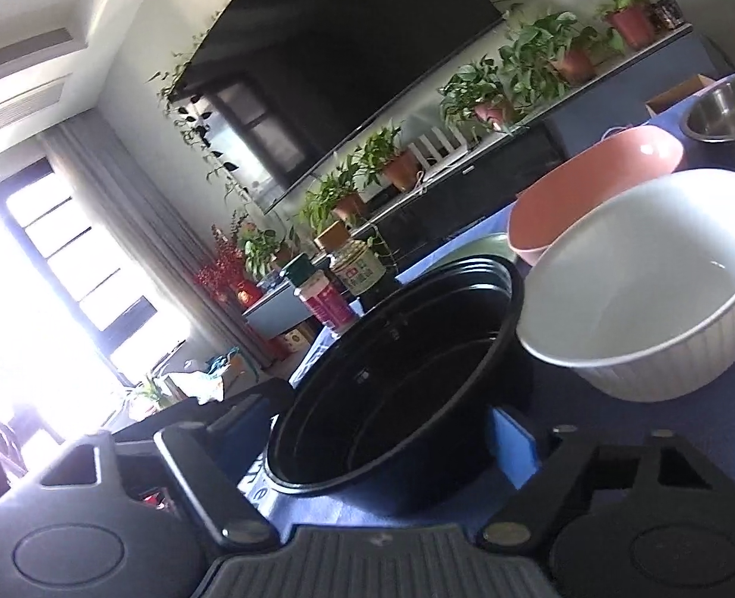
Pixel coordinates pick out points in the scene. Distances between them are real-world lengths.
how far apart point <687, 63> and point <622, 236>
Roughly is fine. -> 51 in
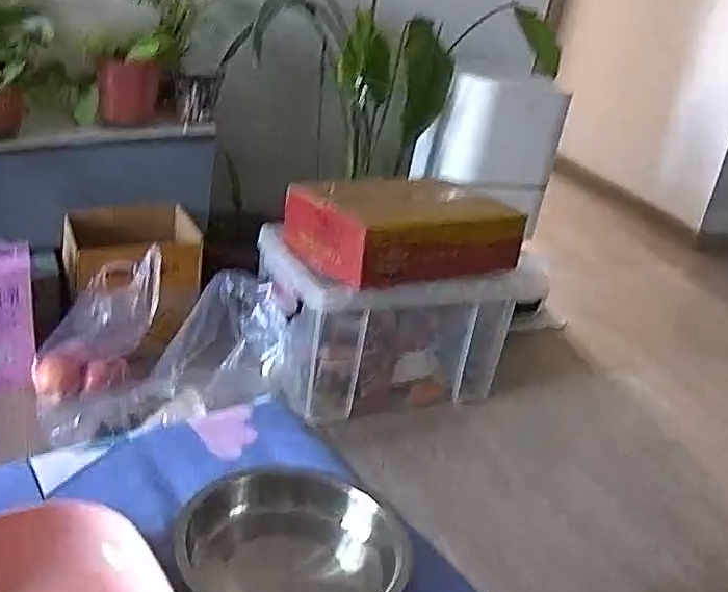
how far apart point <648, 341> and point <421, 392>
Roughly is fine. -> 28 in
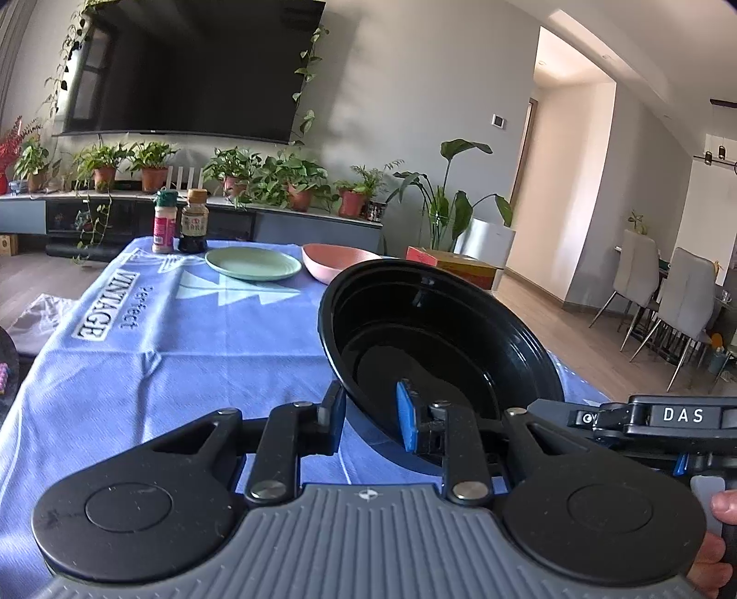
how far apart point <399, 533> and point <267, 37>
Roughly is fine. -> 74 in
